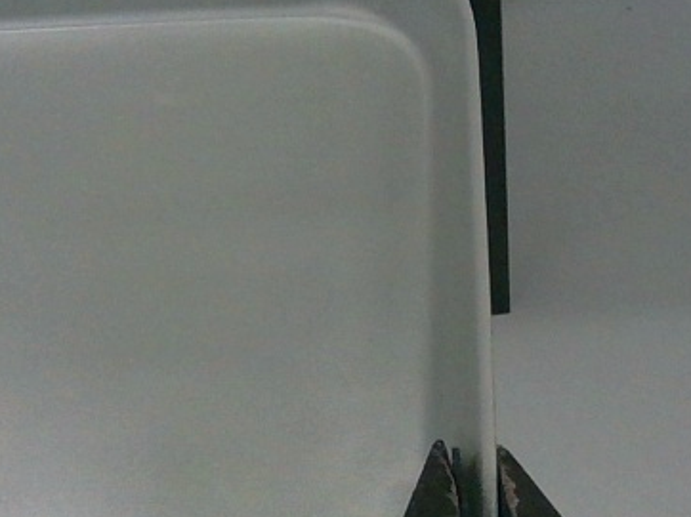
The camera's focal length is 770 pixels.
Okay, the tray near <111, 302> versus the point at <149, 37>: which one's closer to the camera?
Pretty sure it's the tray near <111, 302>.

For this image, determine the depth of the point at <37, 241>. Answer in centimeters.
It's about 13.7 cm away.

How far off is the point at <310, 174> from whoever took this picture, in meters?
Its depth is about 0.139 m.

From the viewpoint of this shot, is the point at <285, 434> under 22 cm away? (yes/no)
Yes

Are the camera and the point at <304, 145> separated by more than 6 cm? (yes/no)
Yes

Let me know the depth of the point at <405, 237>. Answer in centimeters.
12.8 cm or so.

